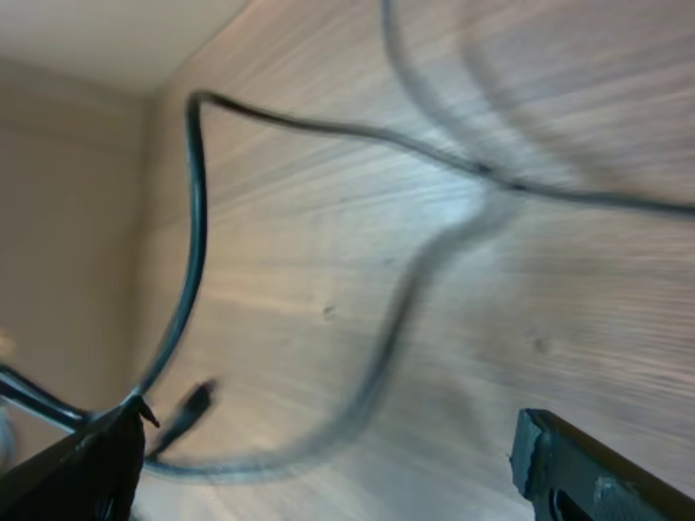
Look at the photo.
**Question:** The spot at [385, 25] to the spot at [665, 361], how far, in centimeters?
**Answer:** ~31.4 centimeters

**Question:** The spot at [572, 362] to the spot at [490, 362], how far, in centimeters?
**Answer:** ~5.1 centimeters

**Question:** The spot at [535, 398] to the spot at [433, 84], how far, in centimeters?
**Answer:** ~22.3 centimeters

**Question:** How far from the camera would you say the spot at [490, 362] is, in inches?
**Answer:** Roughly 11.4 inches.

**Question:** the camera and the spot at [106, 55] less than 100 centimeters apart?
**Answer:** Yes.

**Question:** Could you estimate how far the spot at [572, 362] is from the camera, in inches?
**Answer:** Approximately 9.9 inches.

